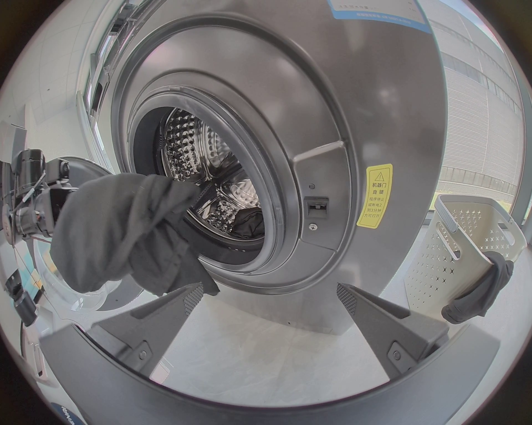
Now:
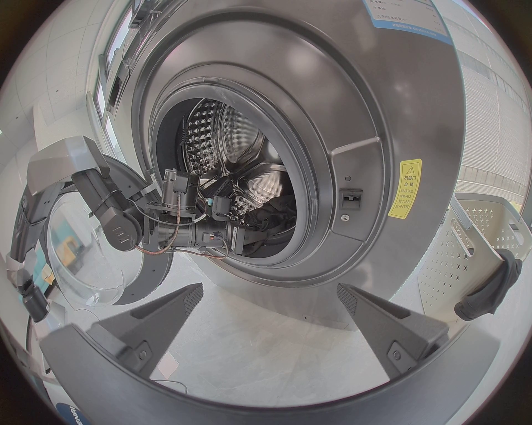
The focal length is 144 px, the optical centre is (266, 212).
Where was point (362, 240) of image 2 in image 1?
[333, 249]
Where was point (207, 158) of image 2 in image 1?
[190, 162]
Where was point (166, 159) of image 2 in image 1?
[145, 164]
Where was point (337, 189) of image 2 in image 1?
[301, 197]
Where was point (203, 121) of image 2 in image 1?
[184, 126]
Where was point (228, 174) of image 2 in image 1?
[211, 178]
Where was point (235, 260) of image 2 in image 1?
[214, 266]
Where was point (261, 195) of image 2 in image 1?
[245, 199]
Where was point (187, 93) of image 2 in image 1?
[156, 101]
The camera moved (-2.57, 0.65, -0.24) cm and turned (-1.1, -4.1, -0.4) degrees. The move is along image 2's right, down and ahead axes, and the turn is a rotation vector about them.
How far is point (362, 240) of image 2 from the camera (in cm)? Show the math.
In image 1: (333, 249)
Lens distortion: too large to triangulate
Depth by eye: about 14.0 cm
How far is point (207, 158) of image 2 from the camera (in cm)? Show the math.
In image 1: (190, 162)
Lens distortion: too large to triangulate
Depth by eye: about 50.2 cm
